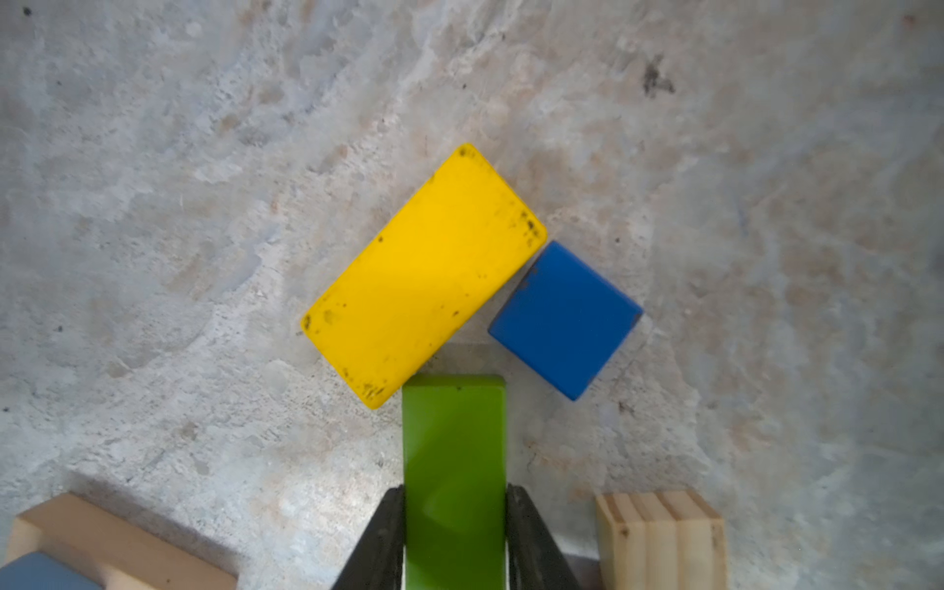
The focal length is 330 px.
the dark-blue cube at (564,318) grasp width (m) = 0.03
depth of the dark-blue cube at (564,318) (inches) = 3
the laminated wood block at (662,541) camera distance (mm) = 89
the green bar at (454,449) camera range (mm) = 93
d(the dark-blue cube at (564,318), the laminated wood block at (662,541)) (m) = 0.06
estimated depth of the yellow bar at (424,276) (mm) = 78
